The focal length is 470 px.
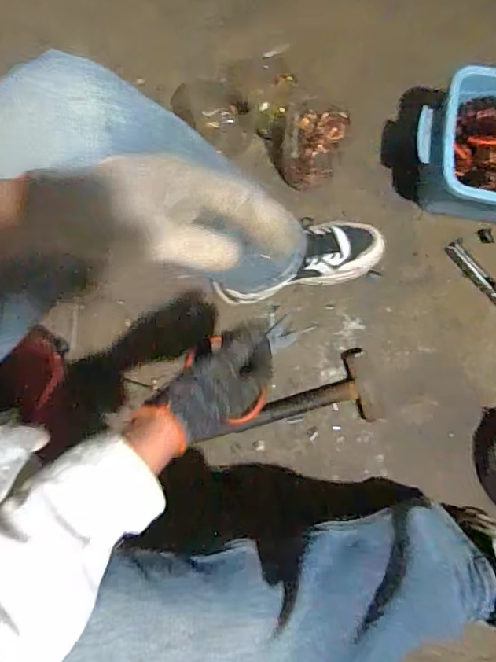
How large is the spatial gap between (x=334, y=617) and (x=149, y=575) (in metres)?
0.178

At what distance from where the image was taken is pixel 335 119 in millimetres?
653

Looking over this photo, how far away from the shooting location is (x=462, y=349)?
76.3 centimetres

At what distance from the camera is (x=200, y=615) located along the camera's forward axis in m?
0.419

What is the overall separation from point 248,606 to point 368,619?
14.5 cm

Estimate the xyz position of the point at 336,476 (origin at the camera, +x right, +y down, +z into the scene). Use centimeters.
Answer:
(13.4, 20.5, 75.8)

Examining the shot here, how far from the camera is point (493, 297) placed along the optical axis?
2.503 feet

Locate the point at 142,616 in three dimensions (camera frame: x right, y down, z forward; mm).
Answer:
(-83, 217, 415)

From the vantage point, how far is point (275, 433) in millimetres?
759

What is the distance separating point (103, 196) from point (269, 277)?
406 mm

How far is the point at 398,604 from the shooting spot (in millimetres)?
529

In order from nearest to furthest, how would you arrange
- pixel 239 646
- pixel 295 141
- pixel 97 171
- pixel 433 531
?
1. pixel 97 171
2. pixel 239 646
3. pixel 433 531
4. pixel 295 141

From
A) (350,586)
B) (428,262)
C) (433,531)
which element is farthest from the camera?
(428,262)

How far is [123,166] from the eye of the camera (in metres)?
0.261

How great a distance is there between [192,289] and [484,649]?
66.4 centimetres

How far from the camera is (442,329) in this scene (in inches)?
30.16

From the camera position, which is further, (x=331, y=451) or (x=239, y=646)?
(x=331, y=451)

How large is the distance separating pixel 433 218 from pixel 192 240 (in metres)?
0.608

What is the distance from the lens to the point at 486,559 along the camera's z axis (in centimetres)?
62.7

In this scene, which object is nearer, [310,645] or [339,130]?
[310,645]

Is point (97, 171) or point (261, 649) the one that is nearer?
point (97, 171)

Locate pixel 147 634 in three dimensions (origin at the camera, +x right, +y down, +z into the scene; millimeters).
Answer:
(-77, 224, 407)

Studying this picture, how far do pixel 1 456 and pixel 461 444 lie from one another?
646 mm
